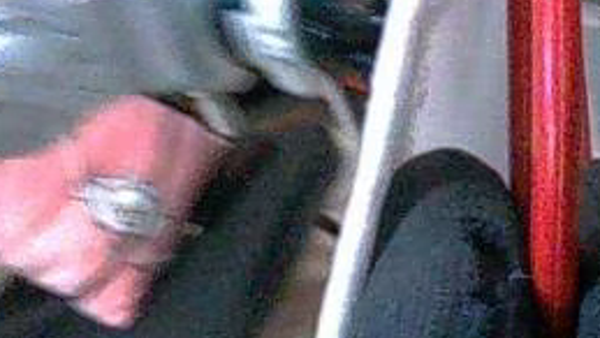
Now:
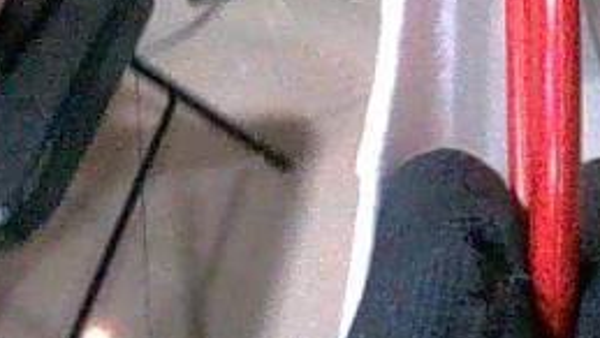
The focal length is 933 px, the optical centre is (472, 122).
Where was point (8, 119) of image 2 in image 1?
[212, 270]
